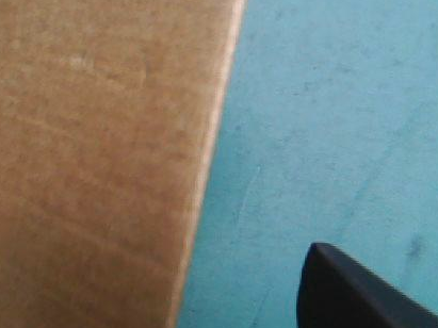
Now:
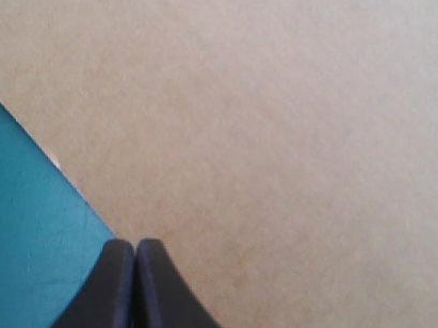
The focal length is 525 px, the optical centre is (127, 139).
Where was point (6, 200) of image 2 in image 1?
out of view
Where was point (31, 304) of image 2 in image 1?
out of view
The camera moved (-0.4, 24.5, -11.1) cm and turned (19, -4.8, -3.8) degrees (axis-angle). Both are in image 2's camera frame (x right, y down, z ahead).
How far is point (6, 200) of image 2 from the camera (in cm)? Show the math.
Match in image 1: out of view, so can't triangulate
Depth by eye ≈ 27.7 cm
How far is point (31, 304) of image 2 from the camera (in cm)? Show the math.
Match in image 1: out of view, so can't triangulate
Depth by eye ≈ 26.4 cm
